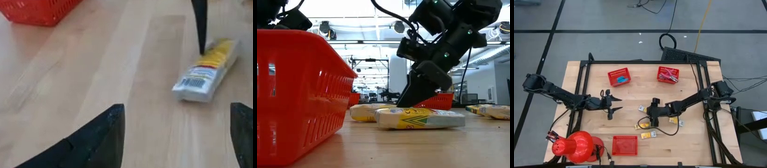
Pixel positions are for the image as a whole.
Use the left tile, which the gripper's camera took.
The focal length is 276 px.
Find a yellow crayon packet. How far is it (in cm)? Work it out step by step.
Location: (205, 69)
Edges: (196, 62), (221, 81)
Size in the image = sqrt((221 - 196)**2 + (81 - 62)**2) = 31 px
Actual size ~ 3.1 cm
Distance = focal length * actual size / size in the image = 276 * 3.1 / 31 = 27.6 cm
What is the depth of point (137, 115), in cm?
25.5
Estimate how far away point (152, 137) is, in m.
0.234
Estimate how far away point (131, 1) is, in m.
0.429
